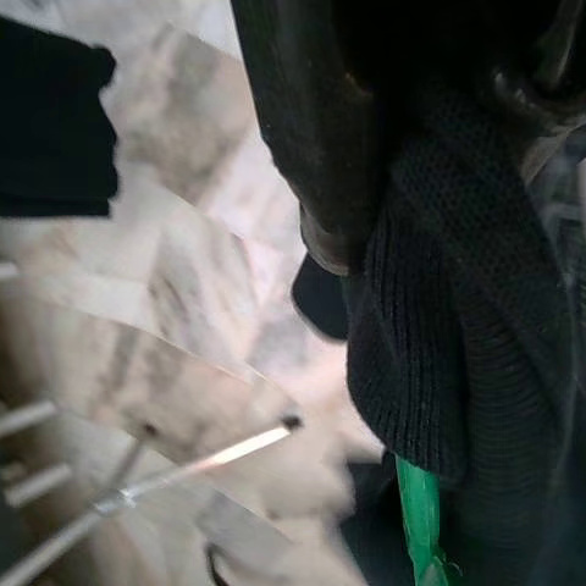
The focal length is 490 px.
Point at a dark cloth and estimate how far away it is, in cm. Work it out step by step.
Pixel: (45, 159)
Opposite edges: (43, 32), (43, 215)
Apparent size = 215 - 32 = 183 px
True size ≈ 29.3 cm
Distance = focal length × true size / apparent size = 490 × 29.3 / 183 = 78.5 cm
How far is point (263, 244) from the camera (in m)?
0.96
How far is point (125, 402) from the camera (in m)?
1.23
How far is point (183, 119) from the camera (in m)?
0.98
